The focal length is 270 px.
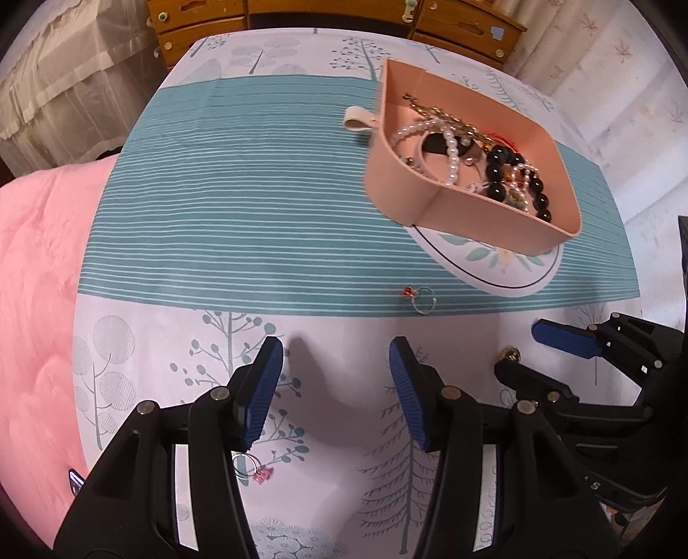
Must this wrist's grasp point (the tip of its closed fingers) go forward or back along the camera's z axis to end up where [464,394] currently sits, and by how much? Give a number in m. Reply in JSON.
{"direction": "back", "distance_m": 0.057}

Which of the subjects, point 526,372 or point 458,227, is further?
point 458,227

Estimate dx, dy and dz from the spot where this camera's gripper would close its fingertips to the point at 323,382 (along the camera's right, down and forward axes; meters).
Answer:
(-0.008, 0.027, 0.005)

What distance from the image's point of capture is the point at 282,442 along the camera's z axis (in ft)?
0.402

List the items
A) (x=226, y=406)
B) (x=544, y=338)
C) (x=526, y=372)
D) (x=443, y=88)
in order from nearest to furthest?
1. (x=226, y=406)
2. (x=526, y=372)
3. (x=544, y=338)
4. (x=443, y=88)

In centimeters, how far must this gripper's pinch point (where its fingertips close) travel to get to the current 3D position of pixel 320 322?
1.8

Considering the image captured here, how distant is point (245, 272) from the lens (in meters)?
0.149

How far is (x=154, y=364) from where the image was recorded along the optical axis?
4.95 inches

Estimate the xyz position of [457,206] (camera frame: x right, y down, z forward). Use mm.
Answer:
(70, -37, 139)

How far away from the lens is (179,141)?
0.174 m

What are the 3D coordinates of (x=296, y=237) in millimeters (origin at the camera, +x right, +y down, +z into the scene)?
(-25, -20, 159)

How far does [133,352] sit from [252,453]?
9.7 cm

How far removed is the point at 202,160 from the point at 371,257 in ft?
0.477

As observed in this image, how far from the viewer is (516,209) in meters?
0.128

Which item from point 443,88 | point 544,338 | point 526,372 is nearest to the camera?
point 526,372

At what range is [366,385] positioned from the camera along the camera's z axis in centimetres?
13.7

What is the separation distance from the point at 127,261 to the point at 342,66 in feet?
0.906

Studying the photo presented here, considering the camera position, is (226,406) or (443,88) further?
(443,88)

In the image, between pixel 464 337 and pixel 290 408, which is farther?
pixel 464 337

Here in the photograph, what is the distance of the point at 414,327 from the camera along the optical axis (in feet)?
0.491

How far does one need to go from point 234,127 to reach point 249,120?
14mm

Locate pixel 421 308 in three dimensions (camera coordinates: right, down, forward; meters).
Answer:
(0.051, 0.024, 0.153)

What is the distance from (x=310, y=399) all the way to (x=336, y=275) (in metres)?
0.073

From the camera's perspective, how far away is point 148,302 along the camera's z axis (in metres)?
0.136

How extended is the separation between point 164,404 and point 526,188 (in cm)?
33.5

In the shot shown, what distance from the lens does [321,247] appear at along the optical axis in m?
0.159

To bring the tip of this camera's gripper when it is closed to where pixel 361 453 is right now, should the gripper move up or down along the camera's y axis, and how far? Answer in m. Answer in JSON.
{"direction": "down", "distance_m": 0.070}
